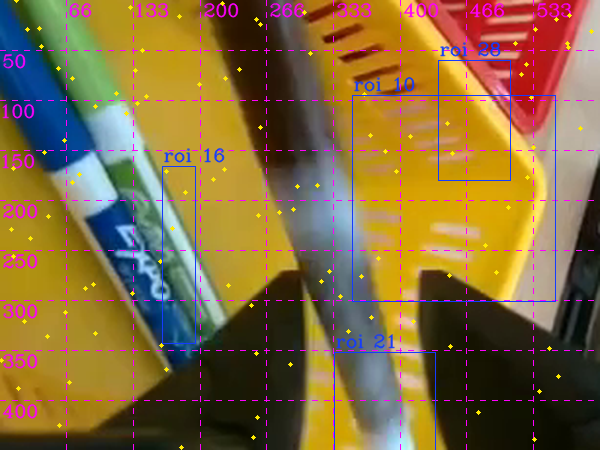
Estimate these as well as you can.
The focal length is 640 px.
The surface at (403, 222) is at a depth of 185 mm.
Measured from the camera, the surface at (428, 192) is 183 mm away.
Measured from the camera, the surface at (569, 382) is 67 mm away.
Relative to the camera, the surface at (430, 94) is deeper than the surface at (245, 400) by 85 mm.
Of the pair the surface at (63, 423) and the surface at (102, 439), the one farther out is the surface at (63, 423).
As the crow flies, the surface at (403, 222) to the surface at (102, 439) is 155 mm.
